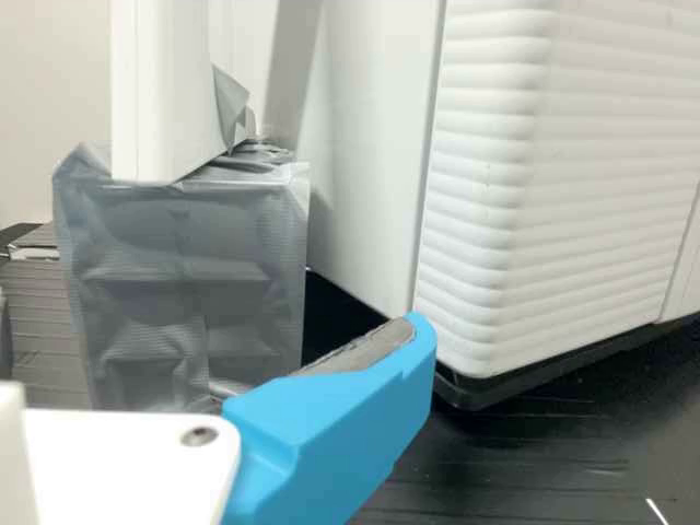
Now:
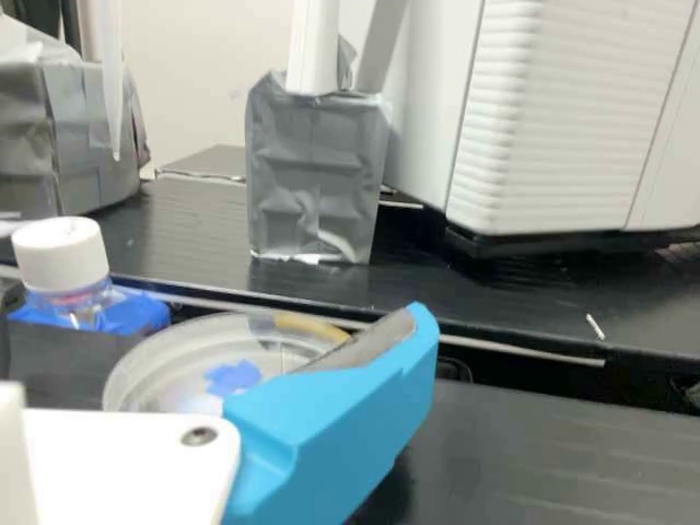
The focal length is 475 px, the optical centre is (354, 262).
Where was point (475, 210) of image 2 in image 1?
[458, 344]
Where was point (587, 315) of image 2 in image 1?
[647, 500]
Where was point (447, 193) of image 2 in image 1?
[408, 304]
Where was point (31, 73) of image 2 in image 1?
out of view
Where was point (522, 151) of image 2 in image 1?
[526, 253]
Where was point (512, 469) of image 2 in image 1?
out of view
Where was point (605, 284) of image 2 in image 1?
[641, 409]
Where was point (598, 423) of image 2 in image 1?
out of view
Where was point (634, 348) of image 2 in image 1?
out of view
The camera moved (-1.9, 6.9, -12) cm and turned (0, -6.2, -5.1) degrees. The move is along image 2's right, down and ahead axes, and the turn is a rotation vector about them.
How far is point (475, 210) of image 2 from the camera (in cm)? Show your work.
Same point in image 1: (458, 344)
Lens distortion: small
With the camera's turn undone = (458, 344) rotated by (0, 6.2, 5.1) degrees = (505, 358)
Disparity in y = 358 - 210 = 148 px
Pixels from centre = 358 - 262 = 96 px
Depth = (focal length * move down - pixels from centre * move ahead) / disparity = (475 * 6.9 - 96 * (-12)) / 148 = (3277.5 - (-1152)) / 148 = 4429.5 / 148 = 29.9 cm
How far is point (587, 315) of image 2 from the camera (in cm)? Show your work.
Same point in image 1: (647, 500)
Lens distortion: small
With the camera's turn undone = (647, 500) rotated by (0, 6.2, 5.1) degrees = (698, 547)
Disparity in y = 547 - 315 = 232 px
Pixels from centre = 547 - 262 = 285 px
Depth = (focal length * move down - pixels from centre * move ahead) / disparity = (475 * 6.9 - 285 * (-12)) / 232 = (3277.5 - (-3420)) / 232 = 6697.5 / 232 = 28.9 cm
